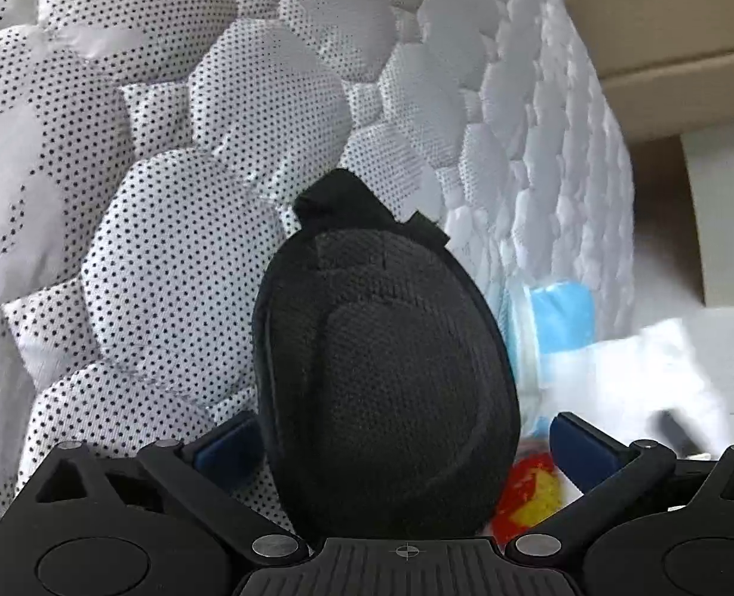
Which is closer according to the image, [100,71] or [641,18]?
[100,71]

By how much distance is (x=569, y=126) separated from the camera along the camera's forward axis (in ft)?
1.350

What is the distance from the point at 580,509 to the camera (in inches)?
2.66

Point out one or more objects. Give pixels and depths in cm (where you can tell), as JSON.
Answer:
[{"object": "black mesh pouch", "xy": [384, 386]}, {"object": "quilted white mattress", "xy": [166, 249], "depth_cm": 12.1}, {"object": "blue-and-white tissue pack", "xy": [555, 327], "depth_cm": 23.5}, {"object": "red-and-yellow soft toy", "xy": [528, 491]}]

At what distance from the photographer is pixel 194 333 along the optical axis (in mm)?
127

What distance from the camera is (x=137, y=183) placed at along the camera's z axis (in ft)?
0.376

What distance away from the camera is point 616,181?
0.544 meters

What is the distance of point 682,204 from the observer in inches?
54.75

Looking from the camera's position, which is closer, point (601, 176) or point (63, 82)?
point (63, 82)

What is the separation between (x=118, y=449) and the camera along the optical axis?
10.5cm

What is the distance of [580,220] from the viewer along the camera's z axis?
15.80 inches

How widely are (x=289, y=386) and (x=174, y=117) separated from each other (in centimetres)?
9.1

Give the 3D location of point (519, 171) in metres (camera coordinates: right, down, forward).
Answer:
(0.109, -0.092, 0.299)

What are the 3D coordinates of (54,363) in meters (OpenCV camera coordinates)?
(-0.082, 0.016, 0.095)

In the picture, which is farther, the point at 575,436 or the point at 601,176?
the point at 601,176

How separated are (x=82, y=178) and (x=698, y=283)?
5.485 ft

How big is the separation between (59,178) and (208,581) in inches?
4.06

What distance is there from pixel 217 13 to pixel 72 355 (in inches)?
4.87
